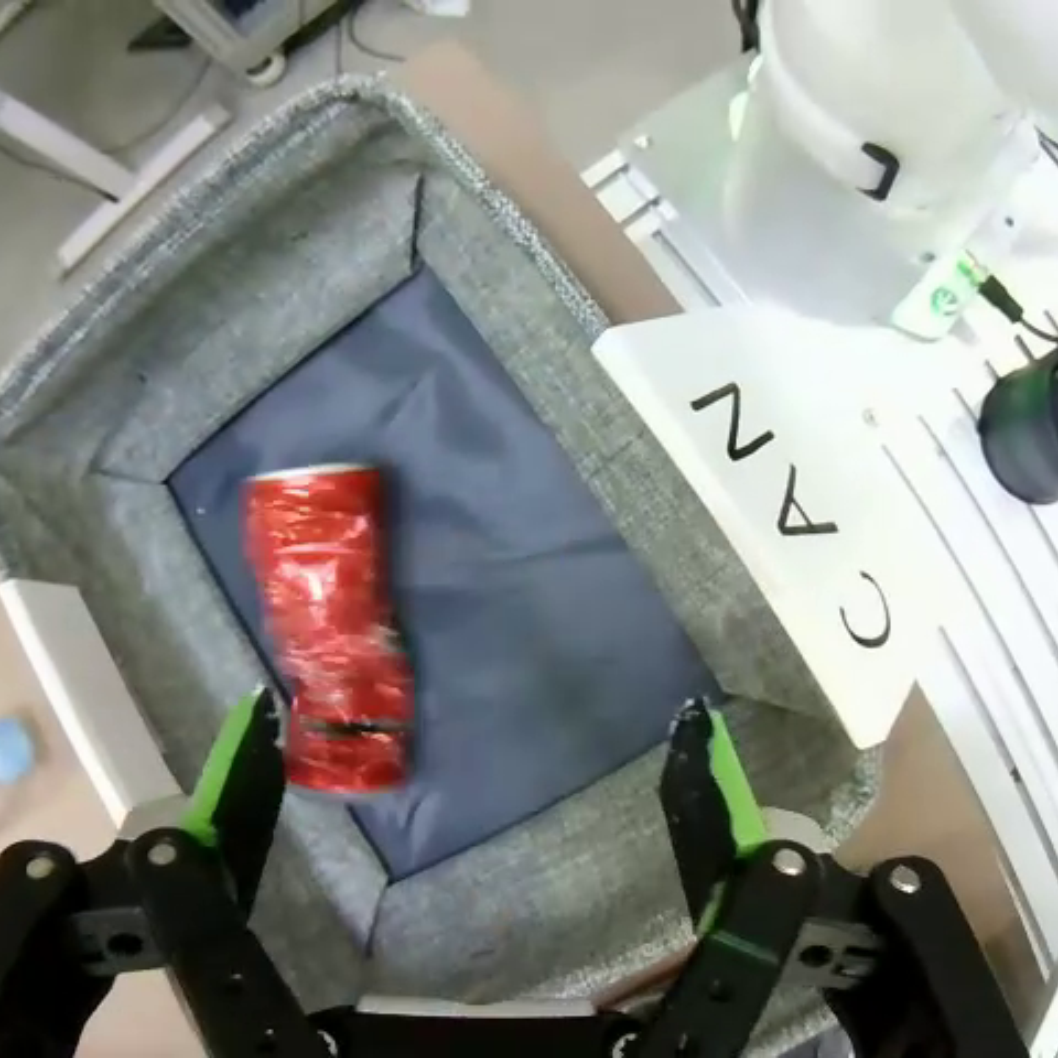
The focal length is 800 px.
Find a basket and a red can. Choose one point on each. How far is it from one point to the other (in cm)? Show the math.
Basket: at (87, 406), depth ≈ 31.8 cm
Red can: at (329, 629), depth ≈ 30.2 cm
Offset across the image ≈ 14.0 cm
Depth offset = 31.8 − 30.2 = 1.6 cm
Total distance = √(offset across the image² + depth offset²) = √(14.0² + 1.6²) = 14.1 cm
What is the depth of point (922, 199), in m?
0.272
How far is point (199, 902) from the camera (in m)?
0.093
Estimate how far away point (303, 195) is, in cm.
28.2
